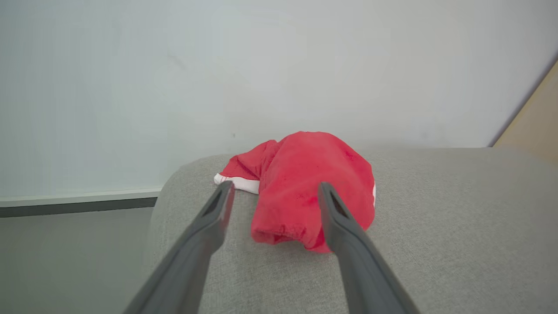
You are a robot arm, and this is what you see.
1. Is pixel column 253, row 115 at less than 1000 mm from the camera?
yes
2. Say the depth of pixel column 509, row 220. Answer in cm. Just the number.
27.3
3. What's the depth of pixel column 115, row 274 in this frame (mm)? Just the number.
502
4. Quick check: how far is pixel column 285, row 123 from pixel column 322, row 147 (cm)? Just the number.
40.2
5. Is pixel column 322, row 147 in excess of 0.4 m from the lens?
no
